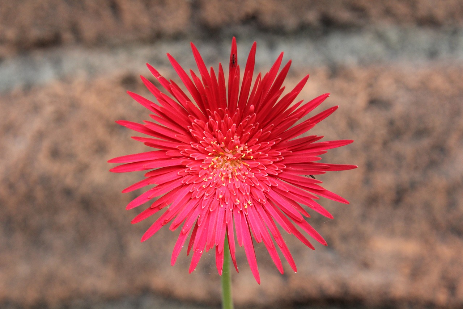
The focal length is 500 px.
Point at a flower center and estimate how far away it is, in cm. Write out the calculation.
Location: (229, 163)
Edges: (207, 166), (251, 158)
Apparent size = √((251 − 207)² + (166 − 158)²) = 45 px
Physical size ≈ 1.7 cm
Distance from the camera = focal length × physical size ÷ apparent size = 500 × 1.7 ÷ 45 = 18.9 cm
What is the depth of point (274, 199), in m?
0.177
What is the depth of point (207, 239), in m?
0.166
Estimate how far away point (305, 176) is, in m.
0.173
